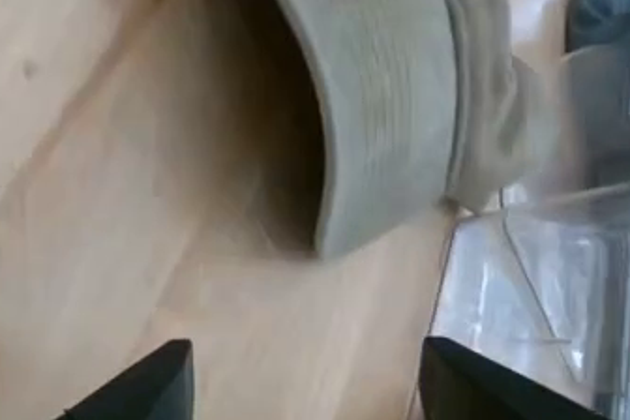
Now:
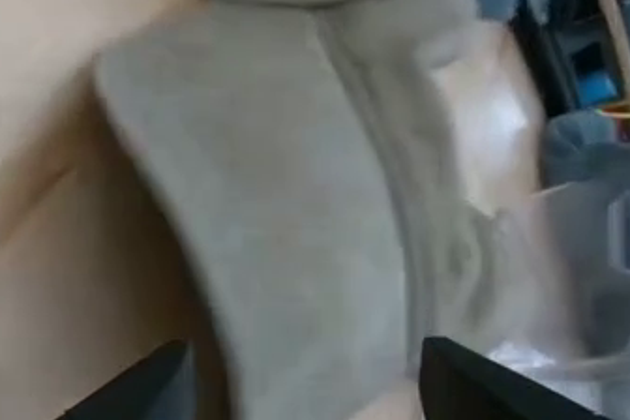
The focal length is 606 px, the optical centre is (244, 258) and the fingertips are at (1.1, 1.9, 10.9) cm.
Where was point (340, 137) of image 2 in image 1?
out of view
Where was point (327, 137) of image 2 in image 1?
out of view
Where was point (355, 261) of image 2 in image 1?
[420, 63]
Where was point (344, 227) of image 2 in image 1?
[411, 35]
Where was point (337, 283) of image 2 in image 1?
[404, 82]
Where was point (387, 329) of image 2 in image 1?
[438, 132]
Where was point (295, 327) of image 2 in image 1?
[373, 111]
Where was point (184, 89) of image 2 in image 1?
out of view
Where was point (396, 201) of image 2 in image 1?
[452, 18]
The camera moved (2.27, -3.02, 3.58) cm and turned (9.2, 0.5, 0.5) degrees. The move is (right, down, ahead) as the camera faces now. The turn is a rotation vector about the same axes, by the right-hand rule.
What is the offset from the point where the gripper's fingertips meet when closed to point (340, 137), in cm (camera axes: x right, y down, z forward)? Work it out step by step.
Match in image 1: out of view, so can't triangulate
Estimated depth ≈ 16.2 cm
Right of the camera = (x − centre x) × depth / focal length = (340 − 244) × 16.2 / 606 = 2.6 cm
Down from the camera = (y − centre y) × depth / focal length = (137 − 258) × 16.2 / 606 = -3.2 cm
From the fingertips = (right, down, depth) − fingertips = (2.6, -3.2, 16.2) − (1.1, 1.9, 10.9) = (1.5, -5.1, 5.3) cm
Between the fingers? no
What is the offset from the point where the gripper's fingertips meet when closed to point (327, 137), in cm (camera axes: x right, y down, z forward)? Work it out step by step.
Match in image 1: out of view, so can't triangulate
Estimated depth ≈ 15.9 cm
Right of the camera = (x − centre x) × depth / focal length = (327 − 244) × 15.9 / 606 = 2.2 cm
Down from the camera = (y − centre y) × depth / focal length = (137 − 258) × 15.9 / 606 = -3.2 cm
From the fingertips = (right, down, depth) − fingertips = (2.2, -3.2, 15.9) − (1.1, 1.9, 10.9) = (1.1, -5.1, 5.0) cm
Between the fingers? no
